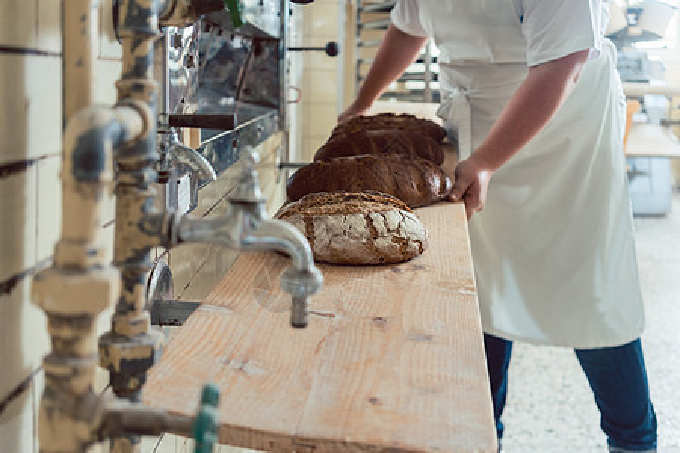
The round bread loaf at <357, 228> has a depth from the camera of 199.3 cm.
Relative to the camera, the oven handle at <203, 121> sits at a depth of 181.0 cm.
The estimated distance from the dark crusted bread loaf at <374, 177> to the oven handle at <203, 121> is 63.6 cm.
